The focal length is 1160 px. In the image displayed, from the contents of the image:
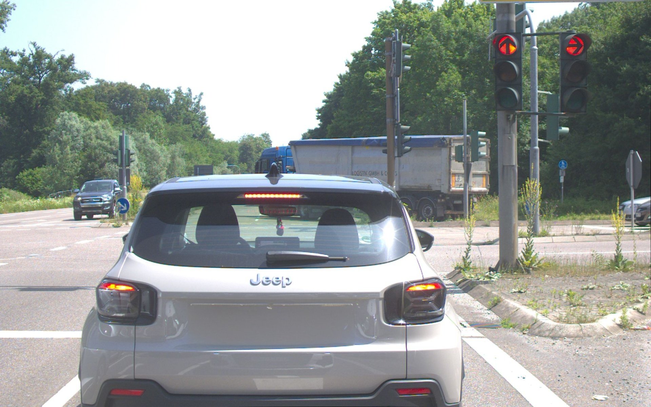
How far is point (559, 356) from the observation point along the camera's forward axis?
10.2 m

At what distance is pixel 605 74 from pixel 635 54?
6.38ft

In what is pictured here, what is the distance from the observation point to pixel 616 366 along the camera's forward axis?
9630 millimetres

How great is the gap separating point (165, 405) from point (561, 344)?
22.2ft

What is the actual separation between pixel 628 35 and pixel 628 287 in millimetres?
44699

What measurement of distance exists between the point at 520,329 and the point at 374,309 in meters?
7.46

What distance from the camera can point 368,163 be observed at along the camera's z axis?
52706mm

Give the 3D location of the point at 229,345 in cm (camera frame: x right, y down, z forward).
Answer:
(-40, 61, 493)

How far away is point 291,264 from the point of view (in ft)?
24.1

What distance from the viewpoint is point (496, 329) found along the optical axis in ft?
40.3

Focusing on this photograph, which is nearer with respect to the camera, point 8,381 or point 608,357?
point 8,381

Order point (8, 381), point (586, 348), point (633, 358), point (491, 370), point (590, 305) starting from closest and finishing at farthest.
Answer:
1. point (8, 381)
2. point (491, 370)
3. point (633, 358)
4. point (586, 348)
5. point (590, 305)

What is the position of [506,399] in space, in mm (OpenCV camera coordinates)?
(1291, 1400, 8197)

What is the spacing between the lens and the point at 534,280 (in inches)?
630

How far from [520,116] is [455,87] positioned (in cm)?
546

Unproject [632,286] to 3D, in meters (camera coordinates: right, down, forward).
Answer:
(3.92, 1.09, 14.71)

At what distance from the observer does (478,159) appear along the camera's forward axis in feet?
160

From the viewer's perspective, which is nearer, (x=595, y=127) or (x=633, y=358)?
(x=633, y=358)

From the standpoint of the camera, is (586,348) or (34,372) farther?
(586,348)

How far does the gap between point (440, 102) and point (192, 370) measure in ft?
211

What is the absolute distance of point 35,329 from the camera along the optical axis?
38.4 ft

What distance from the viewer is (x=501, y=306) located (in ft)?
45.0

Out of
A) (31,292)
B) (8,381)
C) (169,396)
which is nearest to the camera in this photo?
(169,396)
